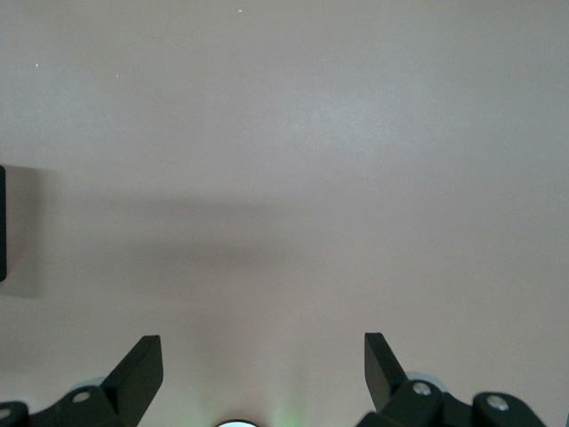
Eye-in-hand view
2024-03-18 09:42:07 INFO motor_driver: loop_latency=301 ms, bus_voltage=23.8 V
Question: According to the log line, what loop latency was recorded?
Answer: 301 ms

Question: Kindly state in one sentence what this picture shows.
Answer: The picture shows a mostly bare, pale surface viewed from a robot gripper, whose two dark fingers are visible along the bottom edge.

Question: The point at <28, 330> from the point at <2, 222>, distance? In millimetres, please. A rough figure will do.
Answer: 225 millimetres.

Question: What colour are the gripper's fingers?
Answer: The gripper's fingers are black.

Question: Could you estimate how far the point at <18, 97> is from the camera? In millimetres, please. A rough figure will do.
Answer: 602 millimetres.

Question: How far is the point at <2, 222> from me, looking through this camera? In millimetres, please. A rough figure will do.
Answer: 628 millimetres.

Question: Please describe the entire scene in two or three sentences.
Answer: The photo shows a plain, pale grey surface with soft shadows and a faint sheen. Two dark gripper fingers enter from the bottom corners, and part of a dark object is visible at the left edge. A small bright, rounded shape with a dark rim appears at the bottom, with a faint green tint beside it.

